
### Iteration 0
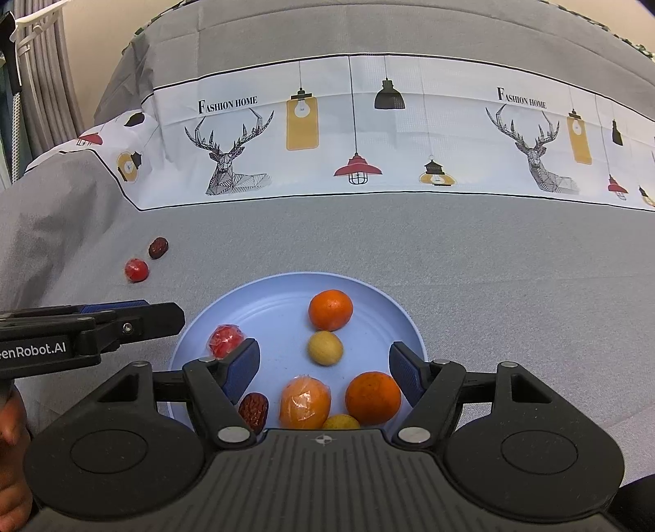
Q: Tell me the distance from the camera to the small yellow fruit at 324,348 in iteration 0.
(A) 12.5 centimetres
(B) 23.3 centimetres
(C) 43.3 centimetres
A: B
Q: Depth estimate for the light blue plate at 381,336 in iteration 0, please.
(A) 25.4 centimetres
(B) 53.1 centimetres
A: A

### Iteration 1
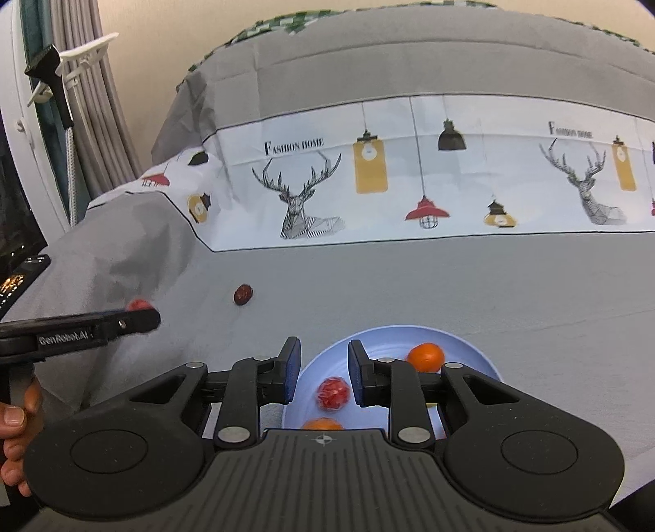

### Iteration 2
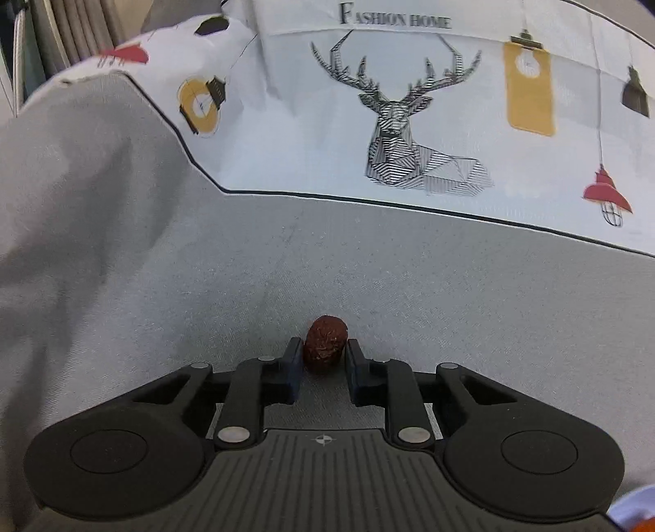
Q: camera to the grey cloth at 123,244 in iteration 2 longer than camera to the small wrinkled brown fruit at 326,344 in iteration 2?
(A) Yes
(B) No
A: A
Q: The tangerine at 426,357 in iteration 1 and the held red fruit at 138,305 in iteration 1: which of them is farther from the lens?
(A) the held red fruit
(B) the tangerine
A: B
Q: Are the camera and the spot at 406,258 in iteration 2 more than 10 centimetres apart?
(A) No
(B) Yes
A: B
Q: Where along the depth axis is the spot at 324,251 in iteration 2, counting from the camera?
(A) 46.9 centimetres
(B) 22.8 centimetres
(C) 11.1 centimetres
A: B
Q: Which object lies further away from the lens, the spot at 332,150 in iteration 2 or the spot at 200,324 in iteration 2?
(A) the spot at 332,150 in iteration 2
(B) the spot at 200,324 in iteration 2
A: A
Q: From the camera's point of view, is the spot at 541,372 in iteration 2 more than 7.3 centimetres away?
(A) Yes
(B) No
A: A
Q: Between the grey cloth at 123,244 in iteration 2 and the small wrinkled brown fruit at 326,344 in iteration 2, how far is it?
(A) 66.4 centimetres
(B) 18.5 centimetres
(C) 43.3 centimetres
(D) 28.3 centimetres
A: B
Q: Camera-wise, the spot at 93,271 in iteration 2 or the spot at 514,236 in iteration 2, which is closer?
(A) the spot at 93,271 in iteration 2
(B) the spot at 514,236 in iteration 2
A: A
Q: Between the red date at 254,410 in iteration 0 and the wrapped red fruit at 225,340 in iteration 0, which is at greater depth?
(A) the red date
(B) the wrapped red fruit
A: B
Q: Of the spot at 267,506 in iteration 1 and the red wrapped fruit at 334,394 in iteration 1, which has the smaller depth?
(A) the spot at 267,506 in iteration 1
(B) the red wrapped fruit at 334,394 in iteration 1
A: A
